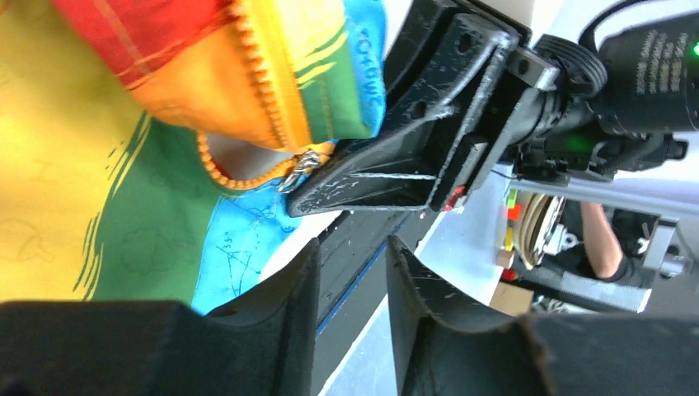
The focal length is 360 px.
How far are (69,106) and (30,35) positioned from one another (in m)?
0.021

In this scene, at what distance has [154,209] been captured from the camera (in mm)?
148

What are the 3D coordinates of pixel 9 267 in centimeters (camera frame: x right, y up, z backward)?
(-10.6, -2.1, -10.8)

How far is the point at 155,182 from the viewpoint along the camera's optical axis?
146mm

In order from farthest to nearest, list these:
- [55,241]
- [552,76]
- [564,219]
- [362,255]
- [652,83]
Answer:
[564,219] > [362,255] > [652,83] > [552,76] > [55,241]

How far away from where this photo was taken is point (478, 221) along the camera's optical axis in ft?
2.013

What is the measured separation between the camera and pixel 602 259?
1.170m

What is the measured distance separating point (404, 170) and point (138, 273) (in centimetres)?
13.2

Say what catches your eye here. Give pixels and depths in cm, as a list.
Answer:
- orange zipper teeth (265, 91): 9.5 cm

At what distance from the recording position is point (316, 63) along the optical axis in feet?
0.328

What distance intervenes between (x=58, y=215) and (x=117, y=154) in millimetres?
28

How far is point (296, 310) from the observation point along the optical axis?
0.075 m

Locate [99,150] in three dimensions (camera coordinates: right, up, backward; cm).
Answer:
(-9.1, 1.7, -12.6)

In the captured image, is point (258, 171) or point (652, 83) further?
point (652, 83)

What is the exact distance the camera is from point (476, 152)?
0.180 meters

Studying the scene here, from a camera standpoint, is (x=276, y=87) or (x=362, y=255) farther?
(x=362, y=255)

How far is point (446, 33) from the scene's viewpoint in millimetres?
166

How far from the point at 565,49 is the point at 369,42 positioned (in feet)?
0.368
